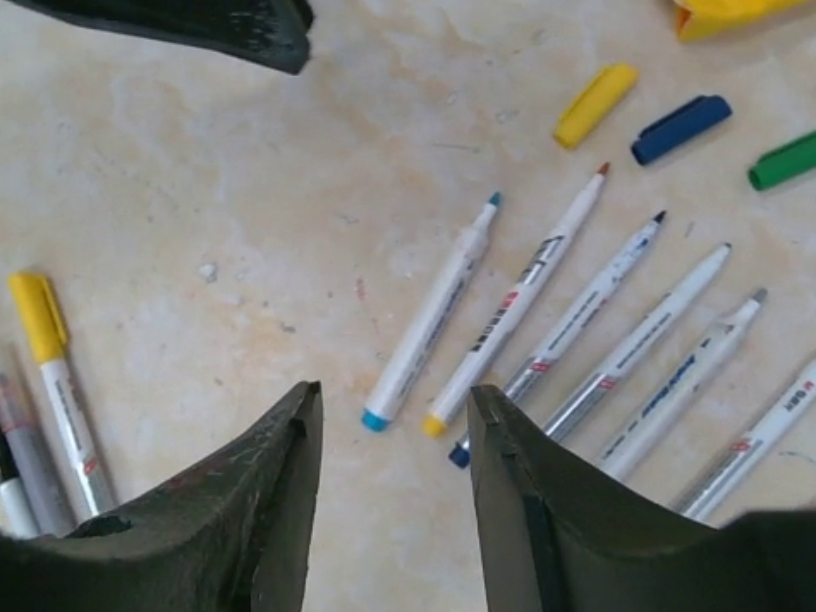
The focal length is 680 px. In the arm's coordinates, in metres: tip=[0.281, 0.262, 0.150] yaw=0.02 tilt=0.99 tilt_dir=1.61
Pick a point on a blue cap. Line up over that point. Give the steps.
Blue cap: pixel (703, 112)
Spot straight below the gripper: (412, 388)
Error right in the picture ~ 0.119 m
Error up in the picture ~ 0.113 m
Picture right, in the arm's axes = (cos(yaw), sin(yaw)) = (cos(0.02), sin(0.02)) = (1.000, 0.020)
Picture up, in the arm's axes = (-sin(yaw), cos(yaw)) = (-0.020, 1.000)
Move = error right * picture right + error up * picture up = 0.119 * (1.000, 0.020) + 0.113 * (-0.020, 1.000) = (0.117, 0.115) m
Goal = tip + move = (0.281, 0.262) + (0.117, 0.115) = (0.398, 0.377) m
Distance to move = sqrt(0.117**2 + 0.115**2) = 0.164 m
Lined up already (within 0.02 m)? 0.164 >= 0.02, so no
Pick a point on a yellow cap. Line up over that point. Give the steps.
Yellow cap: pixel (31, 289)
Spot straight below the gripper: (412, 388)
Error right in the picture ~ -0.165 m
Error up in the picture ~ 0.041 m
Picture right, in the arm's axes = (cos(yaw), sin(yaw)) = (cos(0.02), sin(0.02)) = (1.000, 0.020)
Picture up, in the arm's axes = (-sin(yaw), cos(yaw)) = (-0.020, 1.000)
Move = error right * picture right + error up * picture up = -0.165 * (1.000, 0.020) + 0.041 * (-0.020, 1.000) = (-0.166, 0.038) m
Goal = tip + move = (0.281, 0.262) + (-0.166, 0.038) = (0.115, 0.300) m
Distance to move = sqrt((-0.166)**2 + 0.038**2) = 0.170 m
Lined up already (within 0.02 m)? 0.170 >= 0.02, so no
